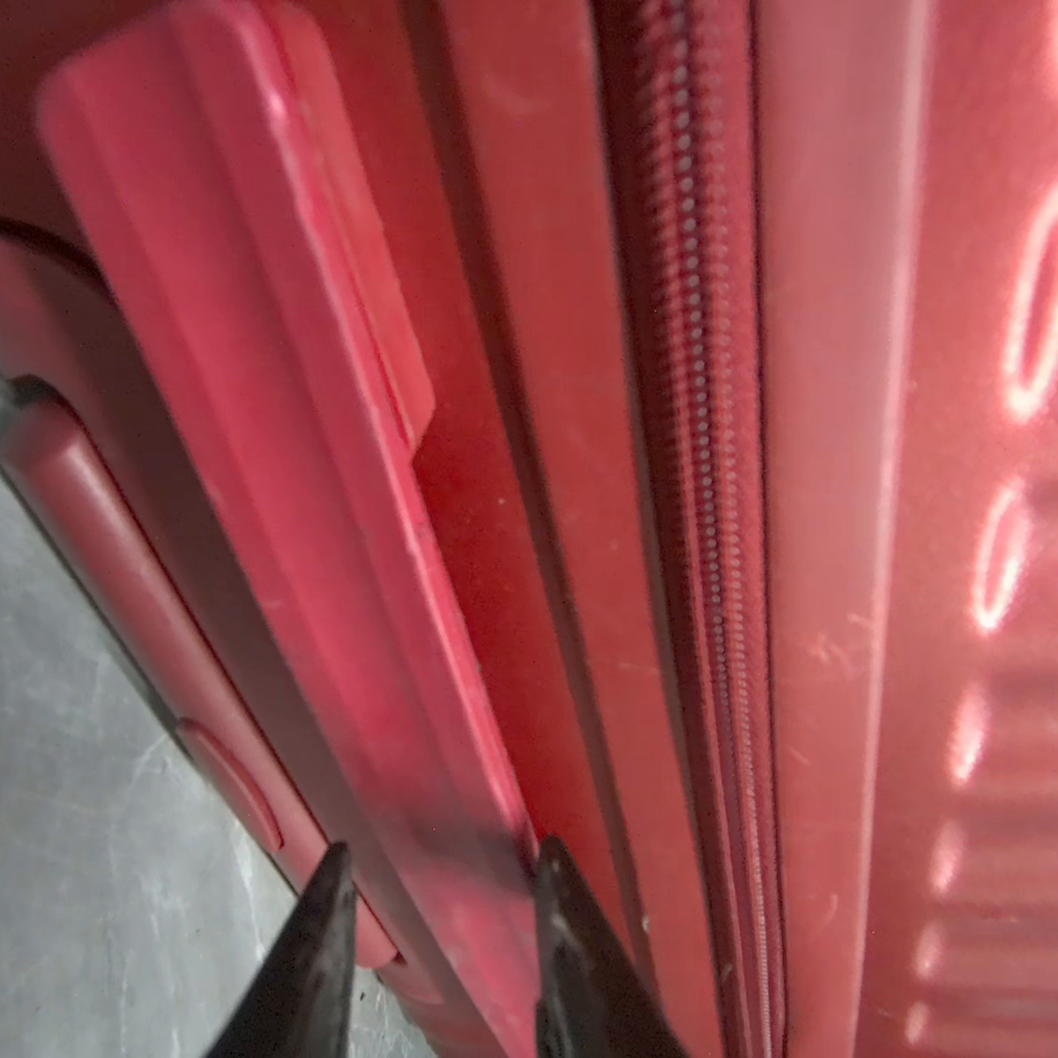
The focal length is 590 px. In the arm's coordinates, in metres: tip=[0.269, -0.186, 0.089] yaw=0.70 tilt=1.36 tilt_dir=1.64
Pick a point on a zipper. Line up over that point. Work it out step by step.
Zipper: at (672, 46)
Going straight down, the gripper lands at: (446, 874)
Error right in the image ≈ -0.068 m (measured parallel to the ground, though from here the point appears right of the landing spot)
Error up in the image ≈ 0.062 m
Image right, in the arm's axes = (cos(yaw), sin(yaw)) = (cos(0.70), sin(0.70)) = (0.765, 0.644)
Image up, in the arm's axes = (-sin(yaw), cos(yaw)) = (-0.644, 0.765)
Move = error right × image right + error up × image up = -0.068 × (0.765, 0.644) + 0.062 × (-0.644, 0.765) = (-0.092, 0.004) m
New position = tip + move = (0.269, -0.186) + (-0.092, 0.004) = (0.177, -0.182) m
Length of the move = √((-0.092)² + 0.004²) = 0.092 m
Lined up before moving (within 0.02 m)? 0.092 ≥ 0.02, so no
